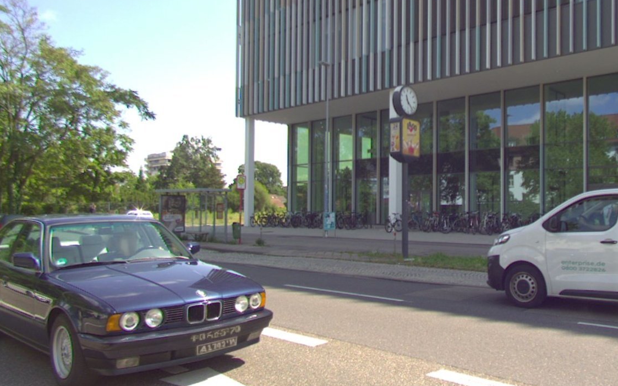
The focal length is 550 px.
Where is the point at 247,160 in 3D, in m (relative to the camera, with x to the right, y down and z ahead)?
(-4.43, -2.39, 42.09)

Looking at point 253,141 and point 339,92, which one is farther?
point 253,141

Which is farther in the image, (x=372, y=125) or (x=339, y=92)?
(x=372, y=125)

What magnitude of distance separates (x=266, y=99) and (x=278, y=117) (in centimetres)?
178

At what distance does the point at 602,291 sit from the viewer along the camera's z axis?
24.4 ft

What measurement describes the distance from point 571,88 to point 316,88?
1554cm

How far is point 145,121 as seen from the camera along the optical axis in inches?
1805

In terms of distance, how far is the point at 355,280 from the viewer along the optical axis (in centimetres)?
1195

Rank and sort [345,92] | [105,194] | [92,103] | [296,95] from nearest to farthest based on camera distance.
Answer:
[345,92]
[296,95]
[92,103]
[105,194]

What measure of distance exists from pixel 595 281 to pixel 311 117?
34186 mm

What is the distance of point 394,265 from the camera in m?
16.0

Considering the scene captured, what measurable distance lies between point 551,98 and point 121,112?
33.1 metres

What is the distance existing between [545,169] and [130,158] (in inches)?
1349

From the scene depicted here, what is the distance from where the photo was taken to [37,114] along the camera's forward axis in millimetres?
47066

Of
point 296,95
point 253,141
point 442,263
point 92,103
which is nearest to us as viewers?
point 442,263

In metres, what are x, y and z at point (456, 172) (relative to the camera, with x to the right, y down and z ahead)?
(9.13, -1.20, 32.97)

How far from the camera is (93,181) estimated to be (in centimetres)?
5873

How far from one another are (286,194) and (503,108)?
20003 mm

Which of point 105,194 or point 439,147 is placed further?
point 105,194

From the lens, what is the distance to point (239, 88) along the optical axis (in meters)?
41.9

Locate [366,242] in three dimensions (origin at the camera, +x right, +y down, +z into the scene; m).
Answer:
(2.70, 2.18, 25.02)

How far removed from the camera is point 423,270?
14469 mm

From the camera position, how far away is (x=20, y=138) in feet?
134
